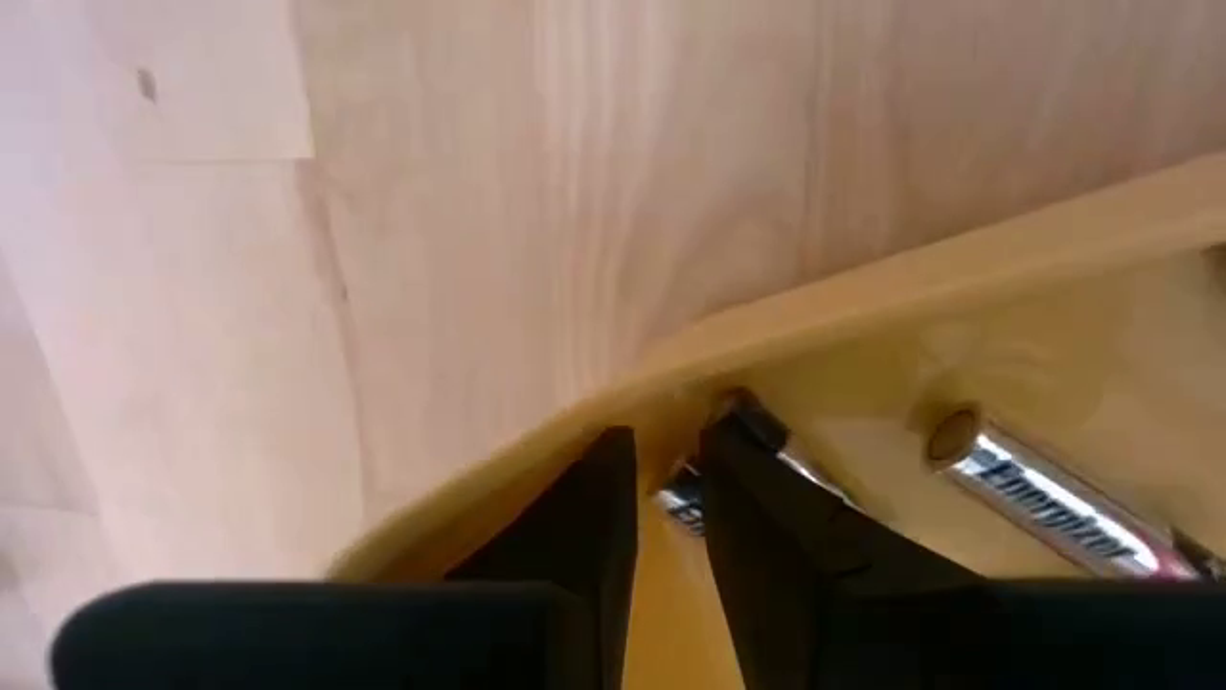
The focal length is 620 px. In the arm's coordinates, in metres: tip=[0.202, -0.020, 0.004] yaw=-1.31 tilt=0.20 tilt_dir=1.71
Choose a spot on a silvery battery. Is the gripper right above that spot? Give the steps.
Silvery battery: pixel (1125, 547)
Spot straight below the gripper: (678, 444)
Gap right in the picture ≈ 0.076 m
Gap up in the picture ≈ -0.011 m
Picture right, in the arm's axes = (cos(yaw), sin(yaw)) = (cos(-1.31), sin(-1.31)) = (0.258, -0.966)
Picture up, in the arm's axes = (-sin(yaw), cos(yaw)) = (0.966, 0.258)
Move = gap right × picture right + gap up × picture up = 0.076 × (0.258, -0.966) + (-0.011) × (0.966, 0.258) = (0.009, -0.076) m
Target = tip + move = (0.202, -0.020) + (0.009, -0.076) = (0.211, -0.096) m
Distance to move = √(0.009² + (-0.076)²) = 0.077 m
Lined up (within 0.02 m)? 0.077 ≥ 0.02, so no
